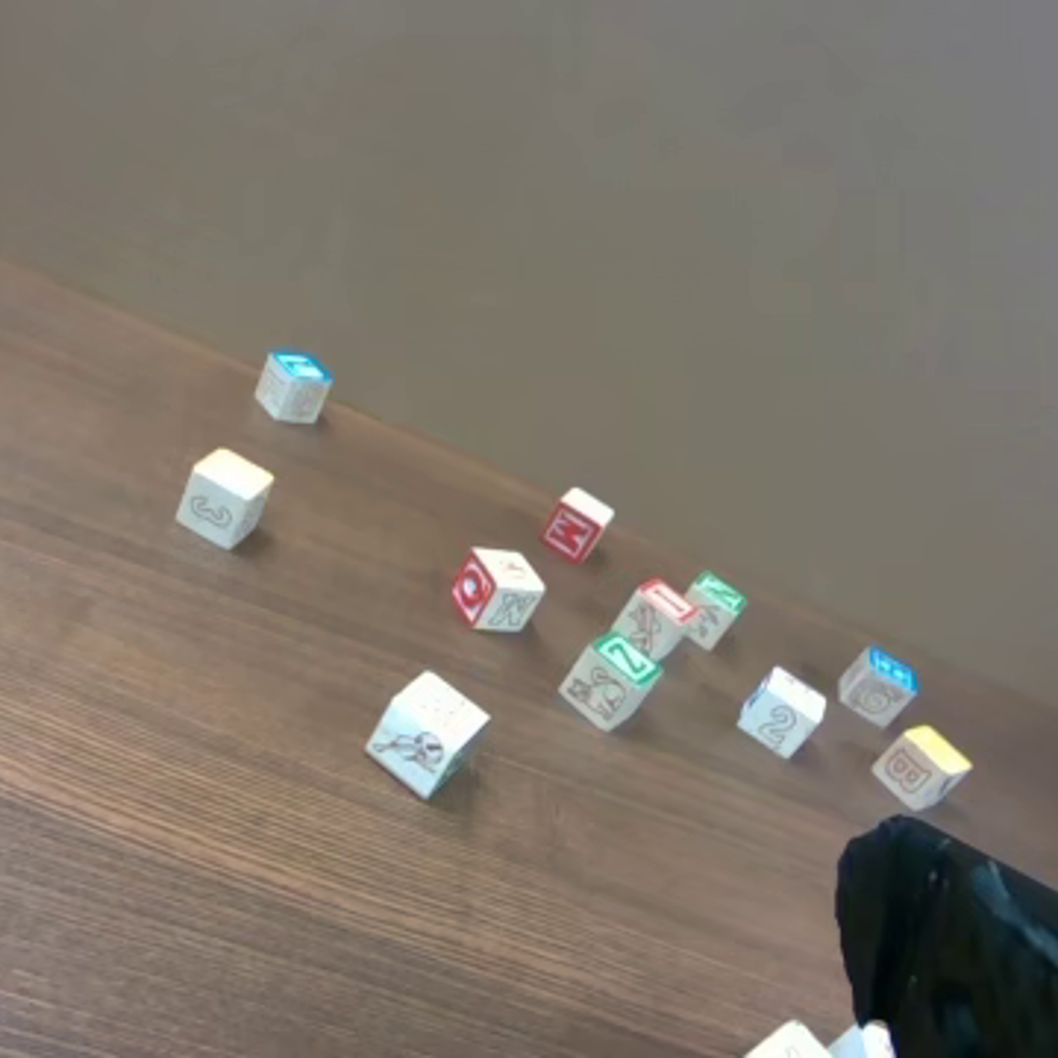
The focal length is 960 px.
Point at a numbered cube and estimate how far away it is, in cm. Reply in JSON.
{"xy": [427, 733], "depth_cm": 34.4}
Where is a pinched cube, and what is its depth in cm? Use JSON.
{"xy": [501, 586], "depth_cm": 45.1}
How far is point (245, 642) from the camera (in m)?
0.384
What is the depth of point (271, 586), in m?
0.422
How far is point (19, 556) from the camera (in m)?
0.370
